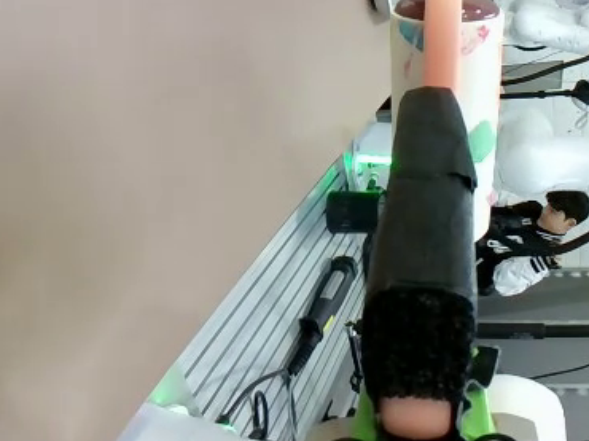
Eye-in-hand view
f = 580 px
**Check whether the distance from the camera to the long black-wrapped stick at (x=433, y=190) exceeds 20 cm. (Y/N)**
N

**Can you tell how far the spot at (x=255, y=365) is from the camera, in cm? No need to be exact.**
77 cm

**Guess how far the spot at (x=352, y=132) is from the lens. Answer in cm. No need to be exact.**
71 cm

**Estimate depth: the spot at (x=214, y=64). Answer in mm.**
420 mm

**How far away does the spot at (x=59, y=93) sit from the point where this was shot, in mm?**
282 mm

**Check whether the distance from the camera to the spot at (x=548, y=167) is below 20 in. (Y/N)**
N

